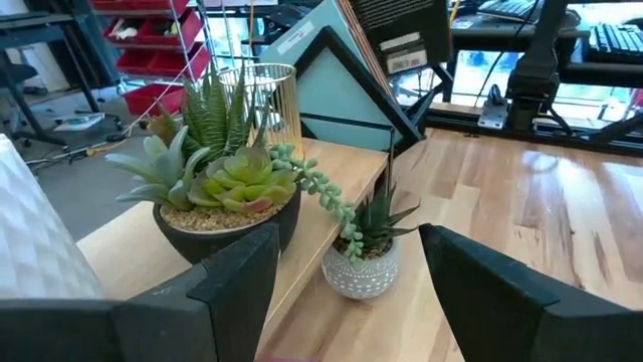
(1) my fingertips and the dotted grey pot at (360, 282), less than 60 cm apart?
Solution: yep
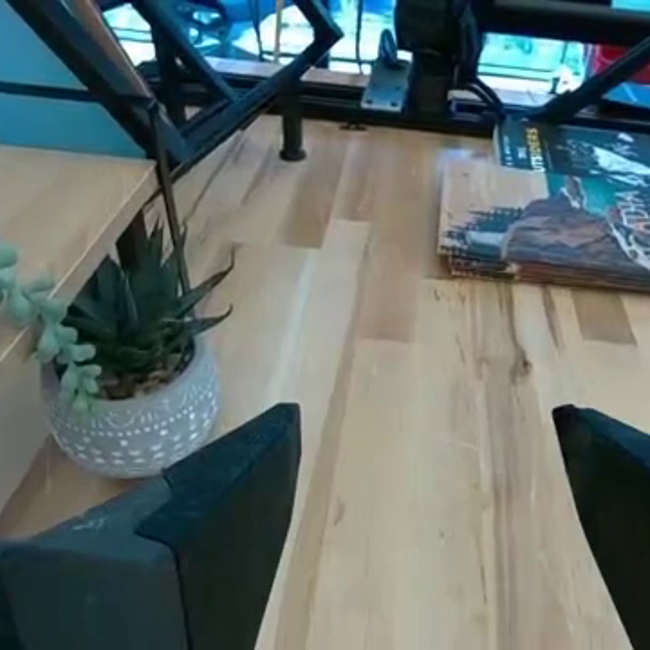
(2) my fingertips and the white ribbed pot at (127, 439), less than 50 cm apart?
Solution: yep
